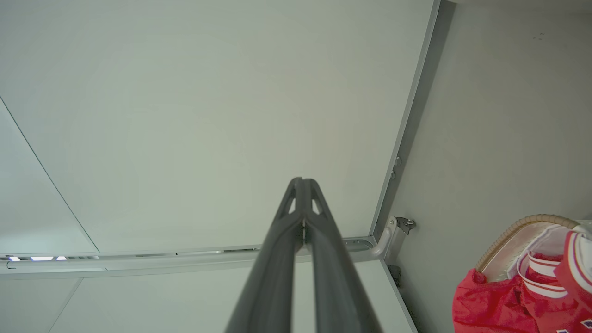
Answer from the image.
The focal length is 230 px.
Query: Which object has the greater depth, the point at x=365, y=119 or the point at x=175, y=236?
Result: the point at x=175, y=236
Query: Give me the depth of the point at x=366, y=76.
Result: 645 mm
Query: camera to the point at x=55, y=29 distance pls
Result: 506 mm
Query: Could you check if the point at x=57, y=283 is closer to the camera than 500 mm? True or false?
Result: false
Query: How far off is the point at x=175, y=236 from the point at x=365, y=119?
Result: 846 mm
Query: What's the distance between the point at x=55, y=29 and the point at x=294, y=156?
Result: 691 mm
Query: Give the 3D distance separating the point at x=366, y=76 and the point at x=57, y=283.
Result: 1241 mm
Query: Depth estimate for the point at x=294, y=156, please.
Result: 764 mm
